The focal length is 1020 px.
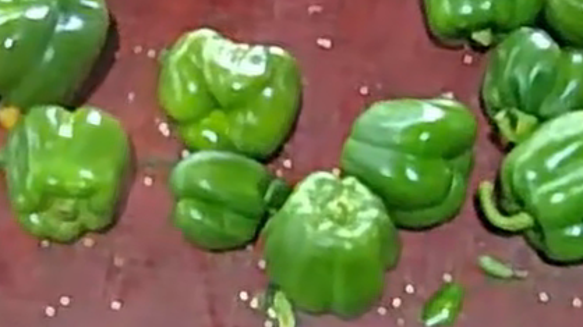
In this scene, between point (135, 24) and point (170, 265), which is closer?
point (170, 265)

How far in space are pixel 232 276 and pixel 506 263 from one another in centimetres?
16.5

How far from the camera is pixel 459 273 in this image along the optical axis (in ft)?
2.015

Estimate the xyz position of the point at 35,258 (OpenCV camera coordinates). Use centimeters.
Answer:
(-15.4, 5.7, 62.3)

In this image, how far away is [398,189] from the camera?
22.88 inches

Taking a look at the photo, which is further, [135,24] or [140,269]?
[135,24]

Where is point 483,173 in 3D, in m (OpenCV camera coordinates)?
(0.119, 0.006, 0.632)

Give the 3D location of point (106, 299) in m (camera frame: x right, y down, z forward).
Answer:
(-0.109, 0.081, 0.611)

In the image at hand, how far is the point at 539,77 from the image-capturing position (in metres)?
0.601

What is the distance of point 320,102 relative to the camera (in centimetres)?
66.7

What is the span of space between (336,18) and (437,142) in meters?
0.151

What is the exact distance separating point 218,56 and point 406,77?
14.1 cm

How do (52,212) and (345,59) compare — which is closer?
(52,212)

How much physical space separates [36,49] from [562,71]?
1.026ft

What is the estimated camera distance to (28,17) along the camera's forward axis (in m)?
0.612

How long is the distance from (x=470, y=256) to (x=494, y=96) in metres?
0.100

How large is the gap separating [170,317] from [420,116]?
18.9 cm

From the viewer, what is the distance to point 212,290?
2.010ft

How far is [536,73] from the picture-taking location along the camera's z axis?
60.1 centimetres

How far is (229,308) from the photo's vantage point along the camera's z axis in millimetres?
608

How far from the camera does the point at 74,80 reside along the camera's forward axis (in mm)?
625
